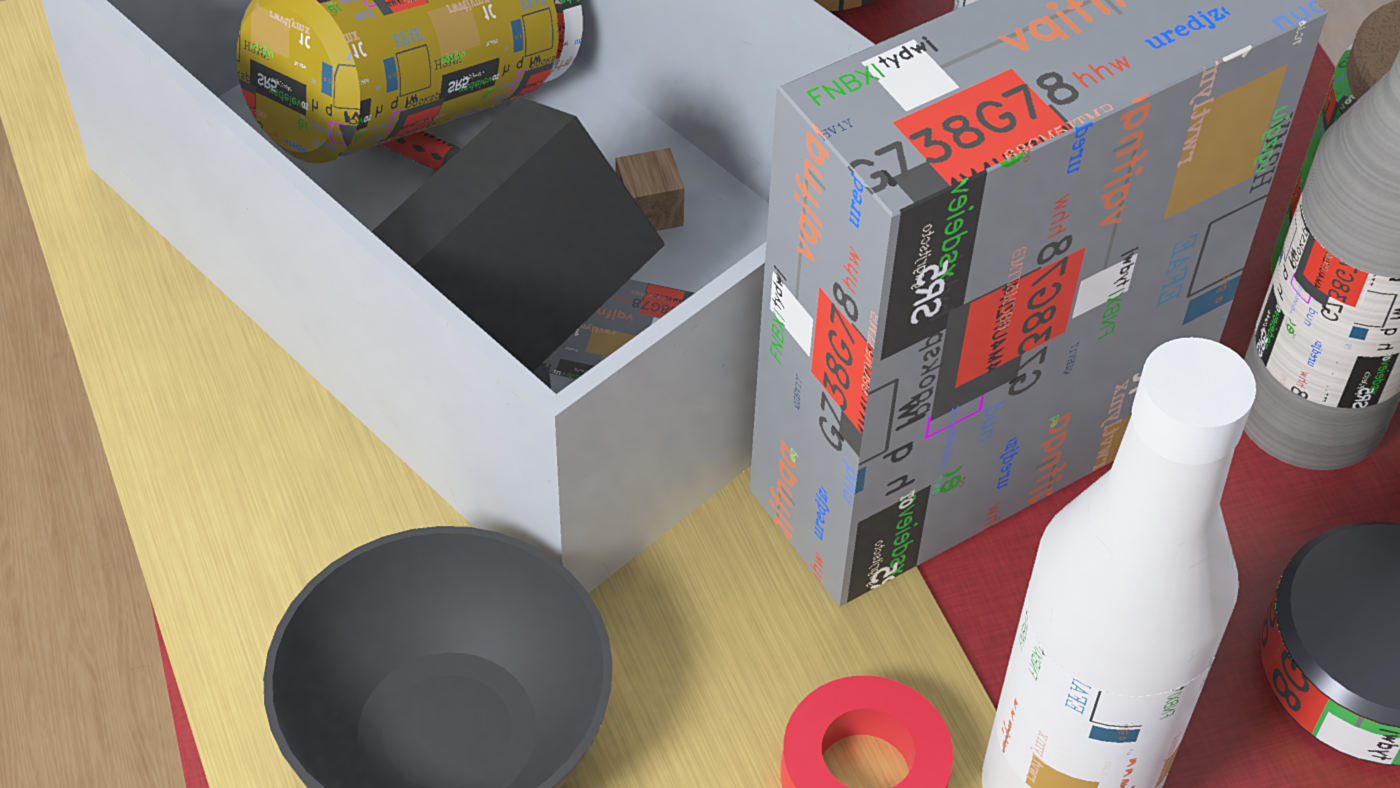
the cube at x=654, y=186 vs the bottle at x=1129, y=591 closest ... the bottle
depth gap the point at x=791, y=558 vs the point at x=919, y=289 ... 14.6 cm
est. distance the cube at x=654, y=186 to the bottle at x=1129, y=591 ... 33.5 cm
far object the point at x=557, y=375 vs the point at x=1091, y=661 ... the point at x=557, y=375
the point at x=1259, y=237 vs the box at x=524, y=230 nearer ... the box at x=524, y=230
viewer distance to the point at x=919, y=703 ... 78.1 cm
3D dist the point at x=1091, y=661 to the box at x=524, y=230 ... 26.6 cm
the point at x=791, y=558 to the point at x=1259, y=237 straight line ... 25.8 cm
